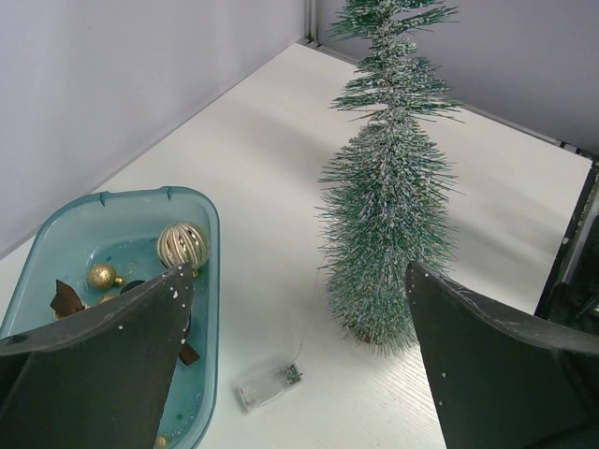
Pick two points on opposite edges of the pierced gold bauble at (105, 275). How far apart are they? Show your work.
Physical span ≈ 3.6 cm
Opposite edges: (105, 264), (105, 289)
Apparent span = 289 - 264 = 25 px
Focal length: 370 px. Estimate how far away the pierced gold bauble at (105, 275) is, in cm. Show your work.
Distance = focal length × physical span / apparent span = 370 × 3.6 / 25 = 53.3 cm
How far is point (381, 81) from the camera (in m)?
0.229
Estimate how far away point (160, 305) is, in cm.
11.6
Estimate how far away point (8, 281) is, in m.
0.554
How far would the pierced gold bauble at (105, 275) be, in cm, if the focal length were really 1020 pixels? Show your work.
Distance = focal length × physical span / apparent span = 1020 × 3.6 / 25 = 146.9 cm
